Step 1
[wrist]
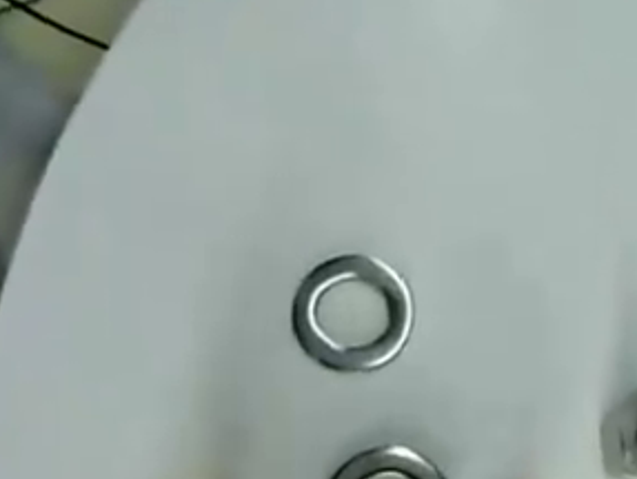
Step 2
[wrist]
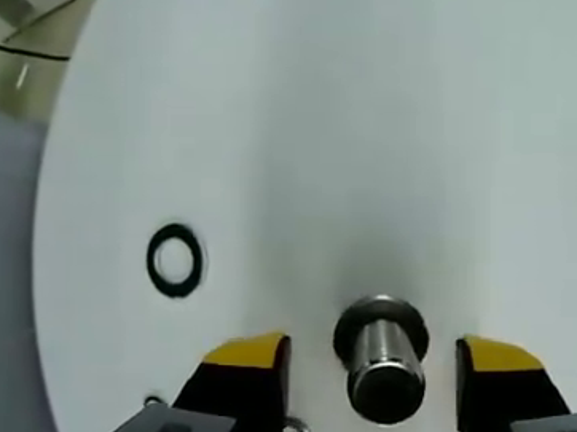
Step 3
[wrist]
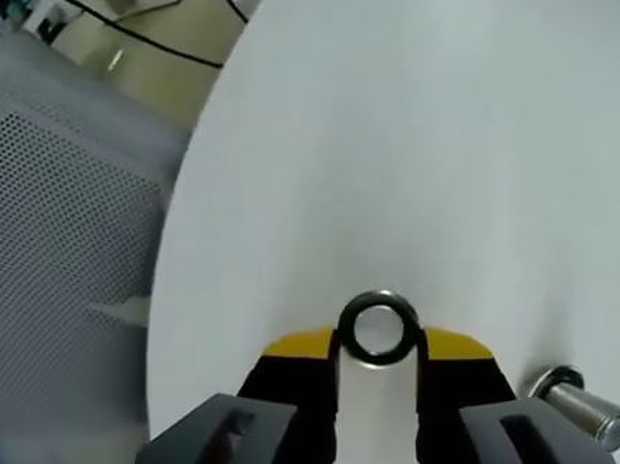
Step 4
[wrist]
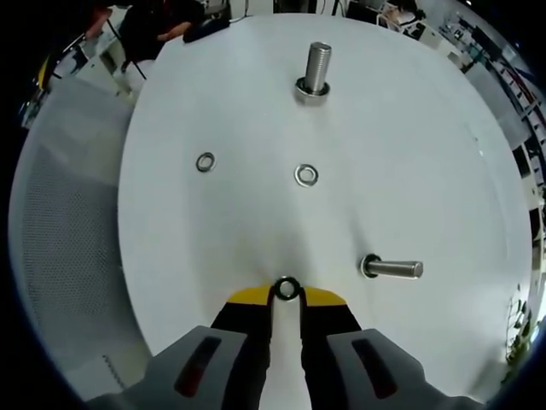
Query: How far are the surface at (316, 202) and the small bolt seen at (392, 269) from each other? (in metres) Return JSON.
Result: {"estimate_m": 0.075}
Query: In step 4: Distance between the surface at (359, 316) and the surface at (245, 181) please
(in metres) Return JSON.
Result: {"estimate_m": 0.143}
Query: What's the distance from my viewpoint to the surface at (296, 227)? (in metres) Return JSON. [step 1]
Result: {"estimate_m": 0.149}
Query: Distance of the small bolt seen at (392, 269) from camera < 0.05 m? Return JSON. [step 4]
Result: {"estimate": false}
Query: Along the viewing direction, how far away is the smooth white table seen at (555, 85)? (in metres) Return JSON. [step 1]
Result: {"estimate_m": 0.166}
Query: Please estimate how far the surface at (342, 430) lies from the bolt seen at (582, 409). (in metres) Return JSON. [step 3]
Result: {"estimate_m": 0.111}
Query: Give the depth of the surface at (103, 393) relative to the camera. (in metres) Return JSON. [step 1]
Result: {"estimate_m": 0.132}
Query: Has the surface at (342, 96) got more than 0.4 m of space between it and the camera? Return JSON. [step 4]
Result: {"estimate": false}
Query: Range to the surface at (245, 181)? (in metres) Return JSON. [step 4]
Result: {"estimate_m": 0.142}
